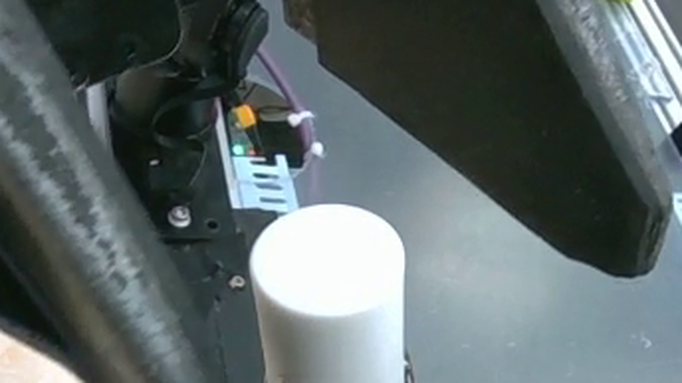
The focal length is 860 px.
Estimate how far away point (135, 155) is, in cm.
52.0
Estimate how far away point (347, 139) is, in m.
0.612
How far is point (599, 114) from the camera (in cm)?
9.1
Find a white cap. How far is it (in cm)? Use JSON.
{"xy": [328, 256], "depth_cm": 8.5}
